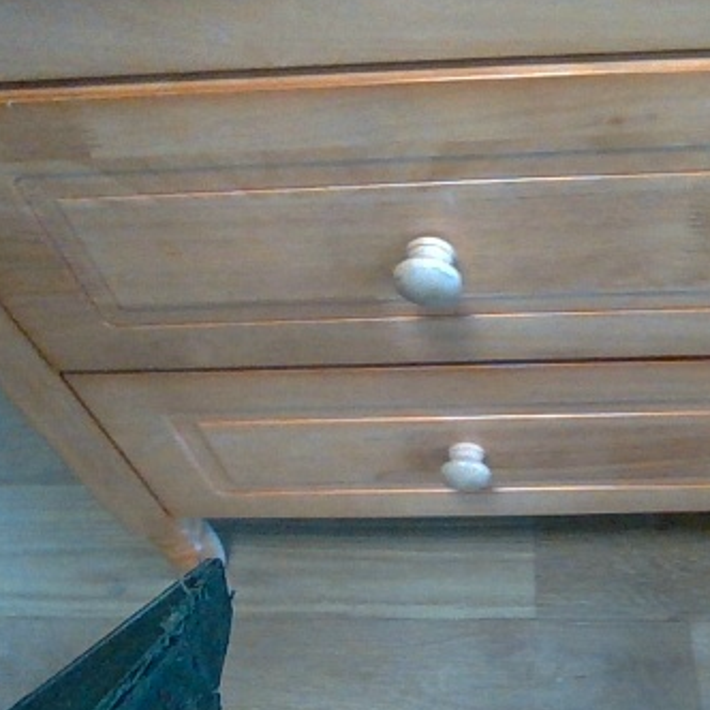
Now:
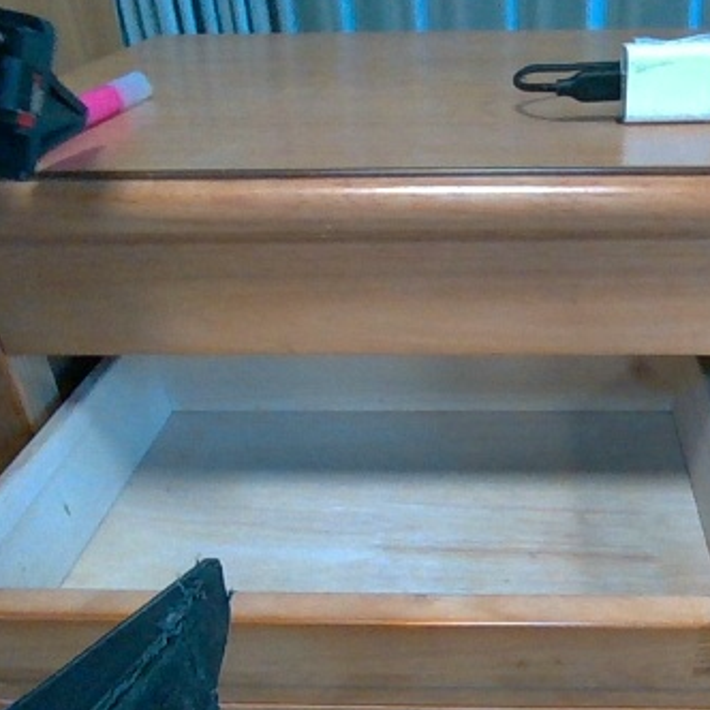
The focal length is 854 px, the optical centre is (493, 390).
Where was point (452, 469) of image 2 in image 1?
hidden
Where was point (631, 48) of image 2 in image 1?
out of view
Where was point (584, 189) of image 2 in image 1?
out of view
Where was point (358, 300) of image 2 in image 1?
out of view
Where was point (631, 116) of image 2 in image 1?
out of view
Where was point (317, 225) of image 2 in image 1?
out of view
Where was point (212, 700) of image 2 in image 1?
on the gripper
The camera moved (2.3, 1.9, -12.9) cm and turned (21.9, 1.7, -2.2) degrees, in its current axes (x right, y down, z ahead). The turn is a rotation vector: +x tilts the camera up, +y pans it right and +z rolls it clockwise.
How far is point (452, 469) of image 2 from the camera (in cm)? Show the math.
In image 1: hidden, so can't triangulate
Estimated depth: about 50.5 cm
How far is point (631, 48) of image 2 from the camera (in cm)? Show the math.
In image 1: out of view, so can't triangulate
Estimated depth: about 41.2 cm
